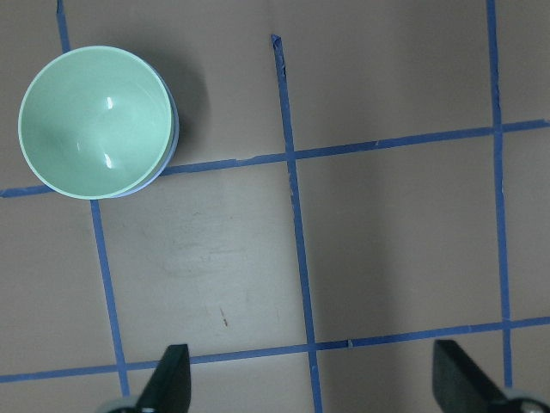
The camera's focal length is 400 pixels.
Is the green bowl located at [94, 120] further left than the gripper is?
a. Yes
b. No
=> a.
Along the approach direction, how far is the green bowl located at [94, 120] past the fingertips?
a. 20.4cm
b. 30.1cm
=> b.
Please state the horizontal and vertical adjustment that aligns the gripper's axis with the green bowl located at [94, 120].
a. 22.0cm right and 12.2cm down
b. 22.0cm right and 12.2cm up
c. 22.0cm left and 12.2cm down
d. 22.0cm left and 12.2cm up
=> d.
